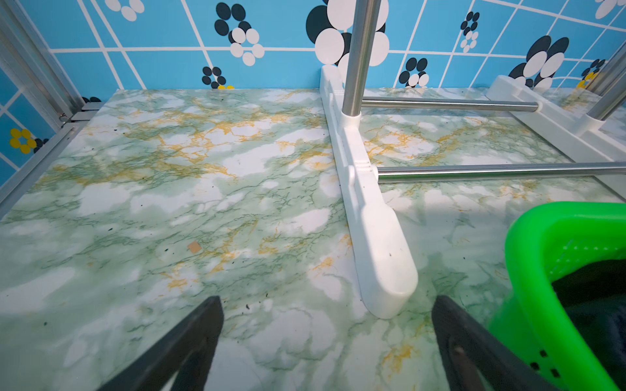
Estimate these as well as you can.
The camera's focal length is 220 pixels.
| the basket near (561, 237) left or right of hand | Right. |
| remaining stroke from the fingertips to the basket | 4.9cm. |
